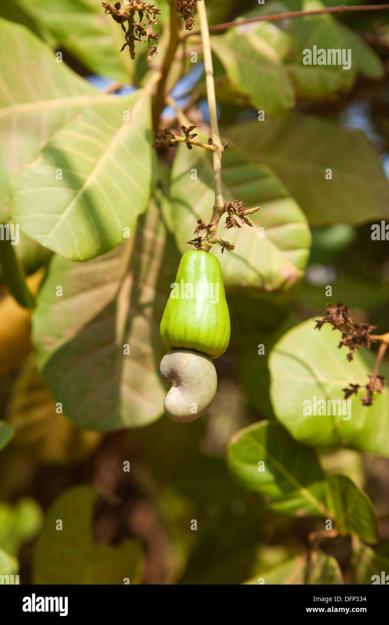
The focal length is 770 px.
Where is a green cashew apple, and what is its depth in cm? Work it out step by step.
Pixel: (196, 307)
Edges: (195, 350), (199, 251)
Size in pixels = √((199 - 195)² + (350 - 251)²) = 99 px
True size ≈ 4.7 cm
Depth = focal length × true size / size in pixels = 770 × 4.7 / 99 = 36.6 cm
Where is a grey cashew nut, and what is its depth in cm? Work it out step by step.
Pixel: (188, 384)
Edges: (188, 349), (188, 421)
Size in pixels = 421 - 349 = 72 px
True size ≈ 3.3 cm
Depth = focal length × true size / size in pixels = 770 × 3.3 / 72 = 35.3 cm
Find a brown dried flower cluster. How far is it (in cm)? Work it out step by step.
Pixel: (228, 224)
Edges: (194, 246), (258, 206)
Size in pixels = √((258 - 194)² + (246 - 206)²) = 75 px
True size ≈ 3.7 cm
Depth = focal length × true size / size in pixels = 770 × 3.7 / 75 = 38.0 cm
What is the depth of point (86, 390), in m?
0.527
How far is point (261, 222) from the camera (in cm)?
49.4
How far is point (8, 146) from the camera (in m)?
0.490
